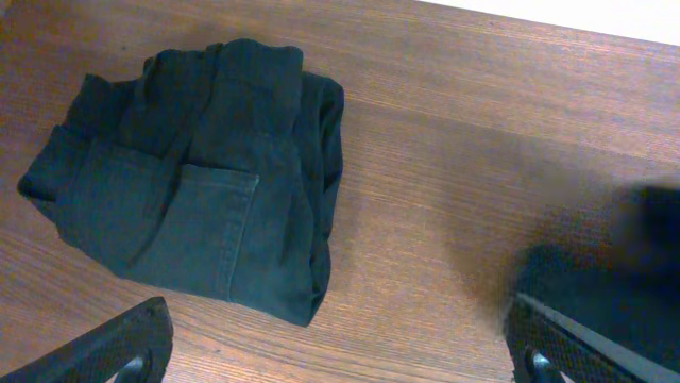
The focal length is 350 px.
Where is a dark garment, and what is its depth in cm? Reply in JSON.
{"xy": [181, 180], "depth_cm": 25.4}
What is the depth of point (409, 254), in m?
0.330
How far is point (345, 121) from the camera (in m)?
0.367
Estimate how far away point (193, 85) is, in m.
0.286
